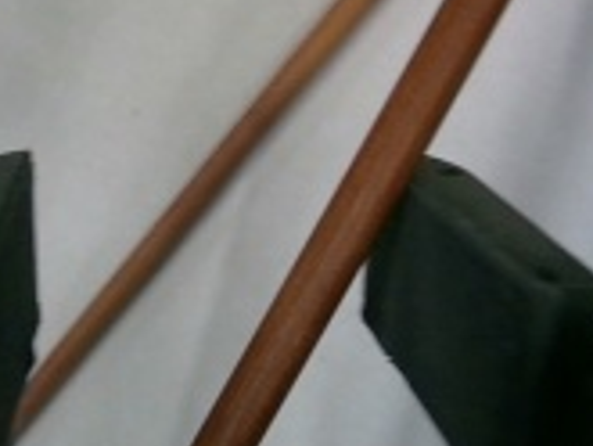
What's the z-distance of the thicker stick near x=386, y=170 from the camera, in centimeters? Approx. 8.9cm
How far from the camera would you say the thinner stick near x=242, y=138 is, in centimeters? Approx. 17.0cm
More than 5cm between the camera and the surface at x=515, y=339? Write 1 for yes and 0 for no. 1
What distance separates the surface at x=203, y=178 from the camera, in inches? Approx. 6.6in
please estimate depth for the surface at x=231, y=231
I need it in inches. Approx. 6.6in
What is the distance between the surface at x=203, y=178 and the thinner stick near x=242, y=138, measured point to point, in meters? Approx. 0.012m
